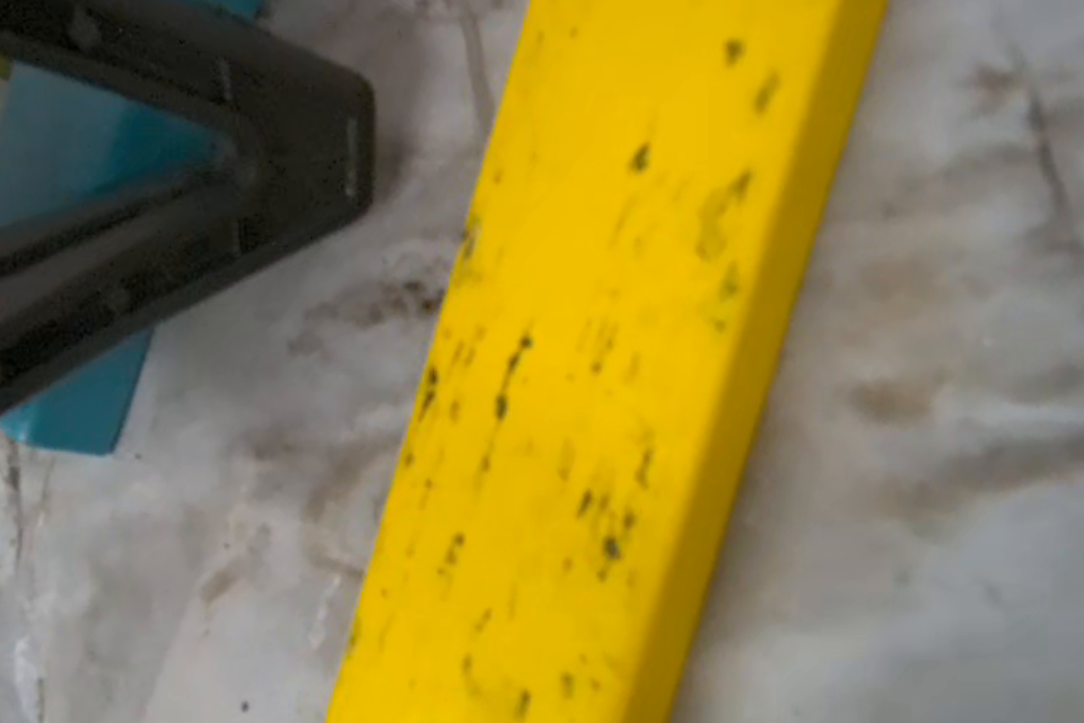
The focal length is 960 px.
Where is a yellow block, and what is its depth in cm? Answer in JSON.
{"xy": [708, 0], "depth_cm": 8.2}
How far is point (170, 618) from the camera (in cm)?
13.0
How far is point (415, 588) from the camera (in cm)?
9.2
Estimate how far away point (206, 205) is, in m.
0.109
